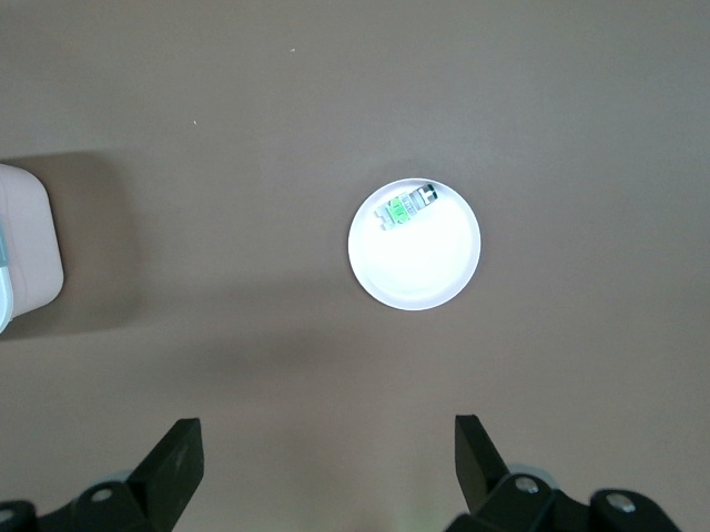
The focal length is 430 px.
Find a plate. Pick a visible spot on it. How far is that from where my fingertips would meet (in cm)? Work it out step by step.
Where the fingertips would meet: at (329, 423), depth ~ 16.4 cm
Plate: at (413, 266), depth ~ 62.1 cm
Forward = object depth - fingertip depth = 62.1 - 16.4 = 45.7 cm
Right of the fingertips ~ 9.1 cm
Down from the fingertips ~ -6.1 cm
Total distance = sqrt(forward**2 + right**2 + down**2) = sqrt(45.7**2 + 9.1**2 + (-6.1)**2) = 47.0 cm
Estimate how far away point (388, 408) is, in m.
0.65
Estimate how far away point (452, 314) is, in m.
0.64
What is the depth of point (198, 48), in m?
0.58
